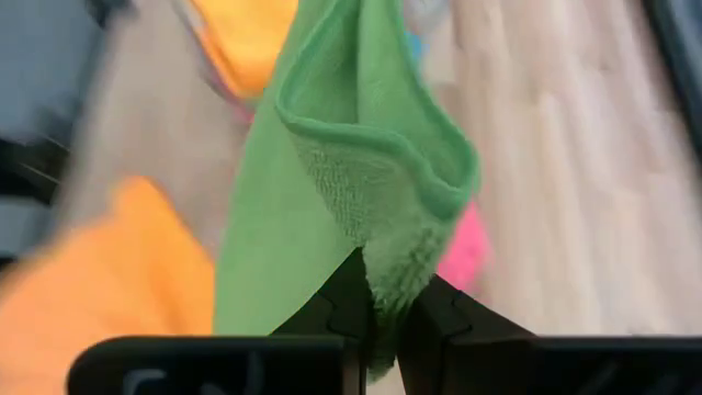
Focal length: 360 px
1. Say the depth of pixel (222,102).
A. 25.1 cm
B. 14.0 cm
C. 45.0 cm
C
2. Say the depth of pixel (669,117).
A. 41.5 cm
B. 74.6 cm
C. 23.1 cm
A
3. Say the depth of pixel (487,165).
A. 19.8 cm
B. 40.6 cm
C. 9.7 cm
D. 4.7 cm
B
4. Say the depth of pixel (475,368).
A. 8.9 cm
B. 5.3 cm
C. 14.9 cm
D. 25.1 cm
B
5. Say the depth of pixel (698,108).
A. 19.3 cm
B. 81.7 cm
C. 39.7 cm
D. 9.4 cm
C
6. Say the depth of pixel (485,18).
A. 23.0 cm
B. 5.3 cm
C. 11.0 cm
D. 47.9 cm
D
